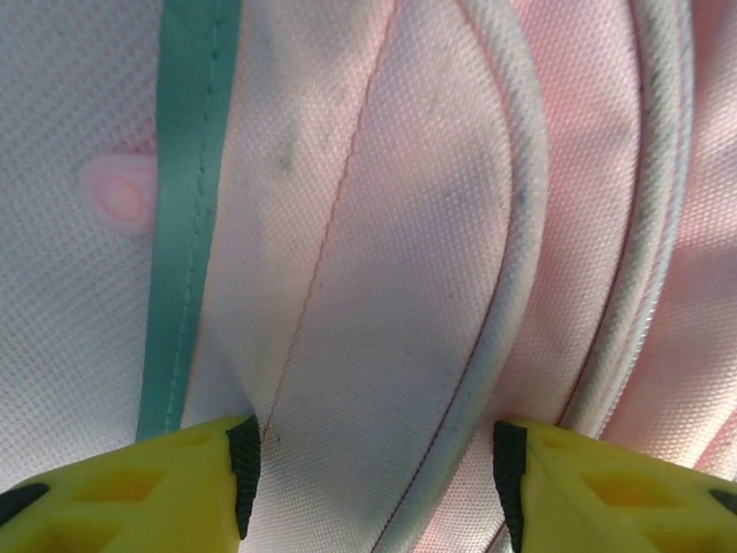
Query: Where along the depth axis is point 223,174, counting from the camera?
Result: ~7.5 centimeters.
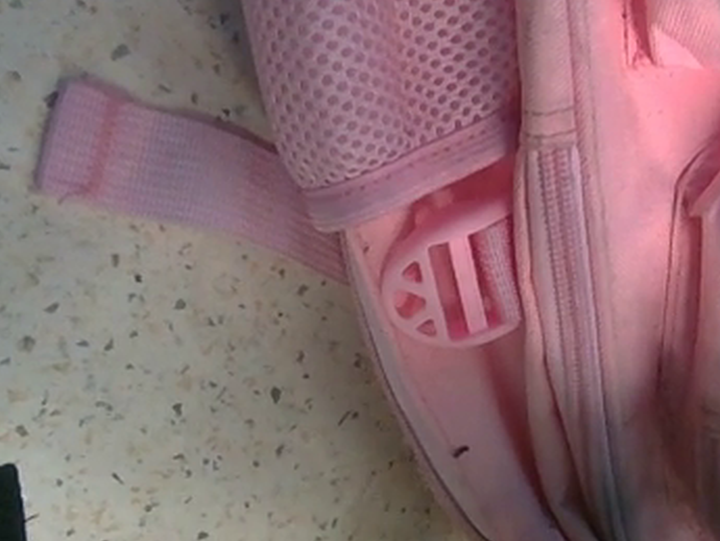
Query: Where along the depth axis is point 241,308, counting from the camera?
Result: ~21.0 centimeters.
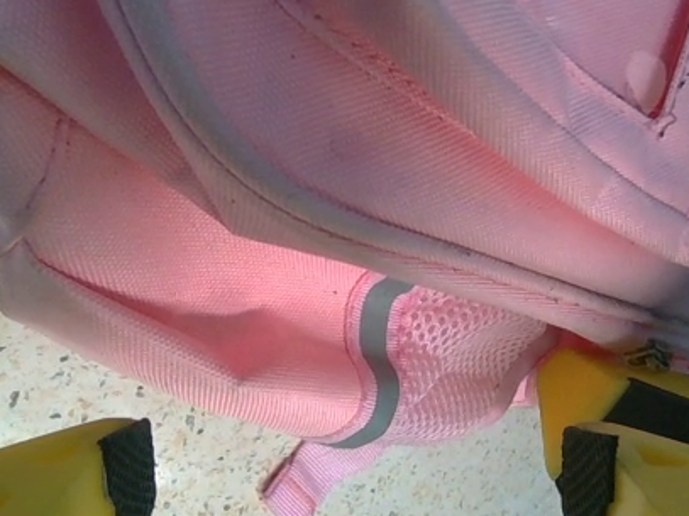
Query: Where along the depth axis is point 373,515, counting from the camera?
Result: ~28.3 centimeters.
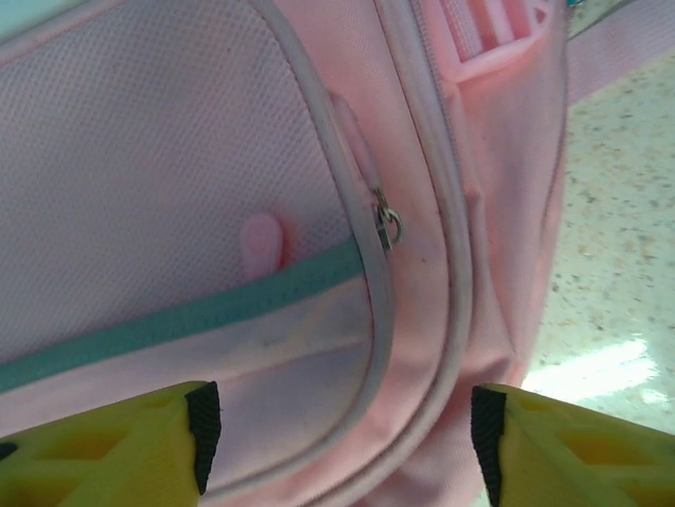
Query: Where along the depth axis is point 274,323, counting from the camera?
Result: ~11.4 centimeters.
